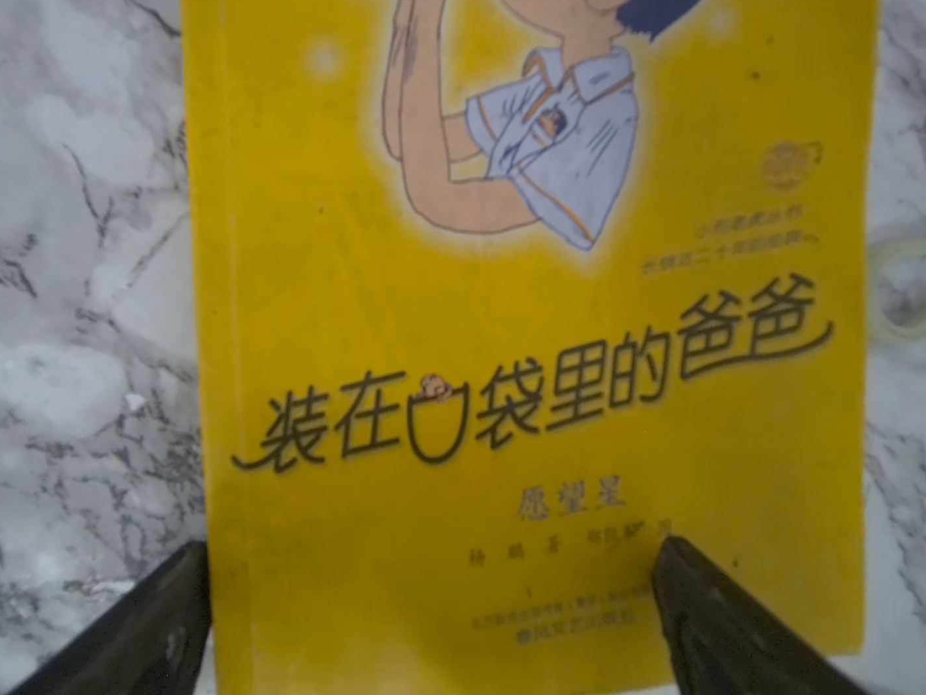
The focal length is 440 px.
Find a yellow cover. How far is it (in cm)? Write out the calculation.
Position in the image: (532, 329)
Endpoints: (197, 300), (862, 300)
Span in pixels = 862 - 197 = 665 px
Real span ≈ 14.0 cm
Distance from the camera = focal length · real span / span in pixels = 440 · 14.0 / 665 = 9.3 cm
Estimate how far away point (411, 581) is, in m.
0.087
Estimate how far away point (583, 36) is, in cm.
8.9
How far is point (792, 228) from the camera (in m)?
0.094
